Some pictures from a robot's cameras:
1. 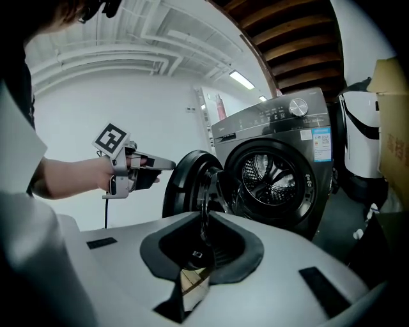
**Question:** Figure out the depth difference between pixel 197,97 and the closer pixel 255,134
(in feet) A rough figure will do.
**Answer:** 5ft

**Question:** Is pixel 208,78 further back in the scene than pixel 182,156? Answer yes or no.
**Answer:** yes

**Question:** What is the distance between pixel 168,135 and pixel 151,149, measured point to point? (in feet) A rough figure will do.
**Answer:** 1ft

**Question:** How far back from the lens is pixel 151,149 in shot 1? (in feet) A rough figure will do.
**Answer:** 4ft

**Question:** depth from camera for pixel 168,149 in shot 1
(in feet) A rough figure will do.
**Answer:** 5ft

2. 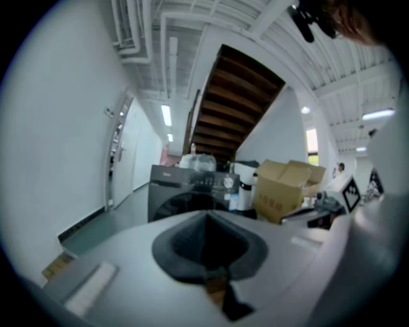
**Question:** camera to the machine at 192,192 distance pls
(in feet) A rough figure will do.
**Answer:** 2ft

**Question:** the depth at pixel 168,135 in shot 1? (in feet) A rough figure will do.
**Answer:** 5ft

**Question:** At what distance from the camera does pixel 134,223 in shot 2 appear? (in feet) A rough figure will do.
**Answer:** 3ft

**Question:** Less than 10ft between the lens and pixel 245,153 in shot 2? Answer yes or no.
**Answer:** yes

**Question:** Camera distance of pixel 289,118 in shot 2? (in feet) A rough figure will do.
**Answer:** 4ft

